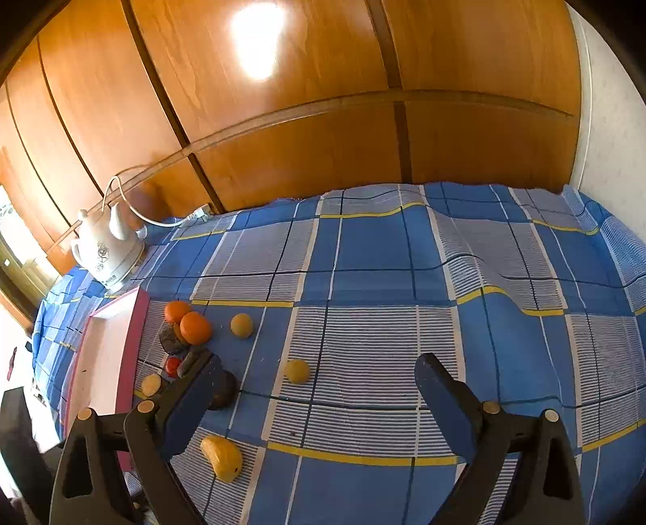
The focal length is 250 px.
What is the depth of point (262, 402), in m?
0.218
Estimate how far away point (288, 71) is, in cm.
27.4
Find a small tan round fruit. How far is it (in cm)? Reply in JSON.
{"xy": [241, 323], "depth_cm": 26.6}
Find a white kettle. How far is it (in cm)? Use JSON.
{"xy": [108, 248], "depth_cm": 38.4}
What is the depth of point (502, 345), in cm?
17.4
